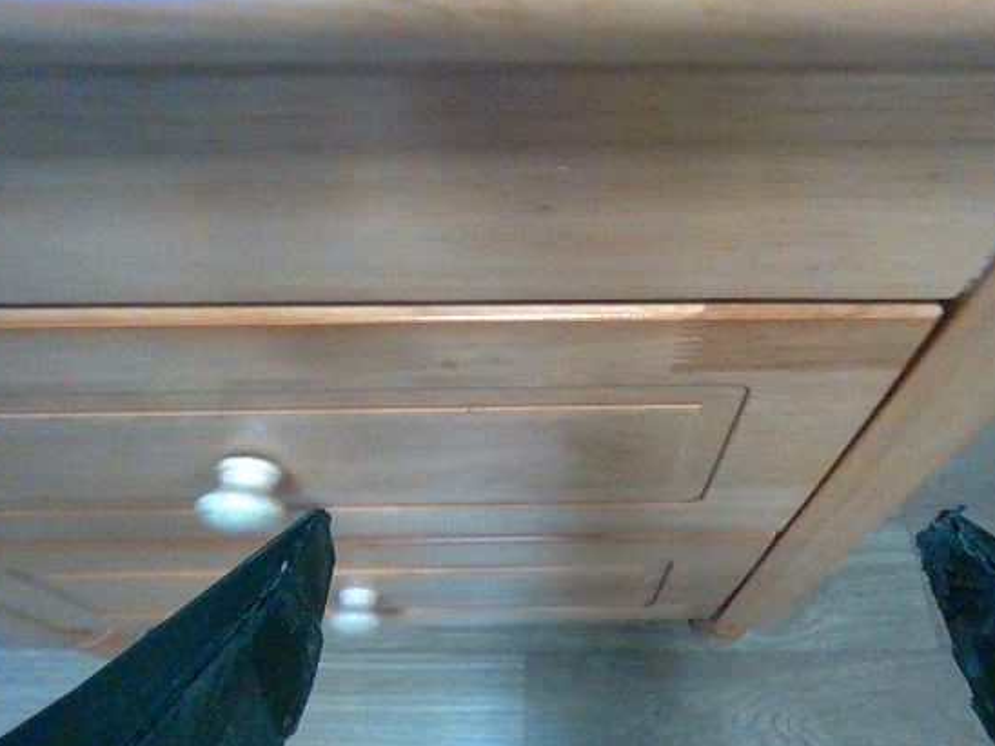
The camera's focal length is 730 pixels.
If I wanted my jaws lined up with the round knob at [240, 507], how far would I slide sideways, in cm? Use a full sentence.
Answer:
The left/right gap between the gripper fingers and the round knob at [240, 507] measures 10.0 cm left.
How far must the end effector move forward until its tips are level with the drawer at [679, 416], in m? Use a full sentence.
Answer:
The remaining forward travel before the fingers are even with the drawer at [679, 416] is 0.091 m.
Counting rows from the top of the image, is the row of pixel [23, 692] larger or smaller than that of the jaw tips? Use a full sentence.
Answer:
The row number is larger for pixel [23, 692].
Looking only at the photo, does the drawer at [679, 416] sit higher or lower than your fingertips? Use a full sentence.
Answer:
The drawer at [679, 416] is higher in the photo.
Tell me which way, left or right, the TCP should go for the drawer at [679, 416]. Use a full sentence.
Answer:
Compared with the jaws, the drawer at [679, 416] is off to the right.
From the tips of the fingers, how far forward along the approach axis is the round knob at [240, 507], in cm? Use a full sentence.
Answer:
Looking down the gripper's axis, the fingertips are behind the round knob at [240, 507] by 8.3 cm.
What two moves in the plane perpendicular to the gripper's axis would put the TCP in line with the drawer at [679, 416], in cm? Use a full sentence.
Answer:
To line the gripper up with the drawer at [679, 416] in its own frame, it should move 2.5 cm right and 4.3 cm down.
